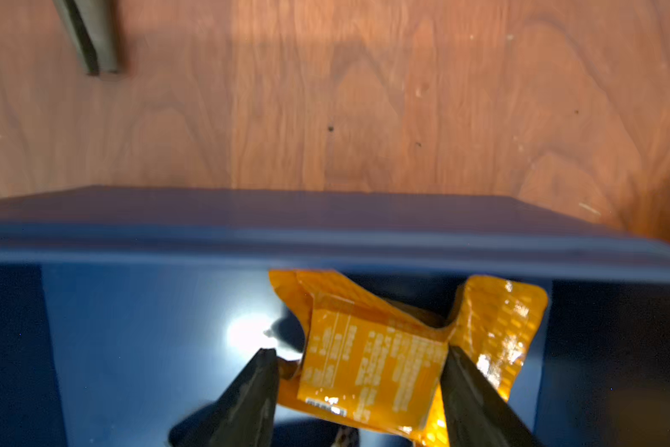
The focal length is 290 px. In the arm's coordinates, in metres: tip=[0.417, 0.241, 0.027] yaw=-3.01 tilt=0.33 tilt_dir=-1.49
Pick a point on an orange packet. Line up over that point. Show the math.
Orange packet: pixel (377, 363)
Spot straight below the gripper: (366, 367)
Error right in the image ≈ 0.003 m
Error up in the image ≈ 0.012 m
Image right, in the arm's axes = (cos(yaw), sin(yaw)) = (cos(-3.01), sin(-3.01)) = (-0.991, -0.131)
Image up, in the arm's axes = (-sin(yaw), cos(yaw)) = (0.131, -0.991)
Move = error right · image right + error up · image up = 0.003 · (-0.991, -0.131) + 0.012 · (0.131, -0.991) = (-0.001, -0.012) m
Target = tip + move = (0.417, 0.241) + (-0.001, -0.012) = (0.416, 0.229) m
Length of the move = √((-0.001)² + (-0.012)²) = 0.012 m
Already lined up (within 0.02 m)? 0.012 < 0.02, so yes
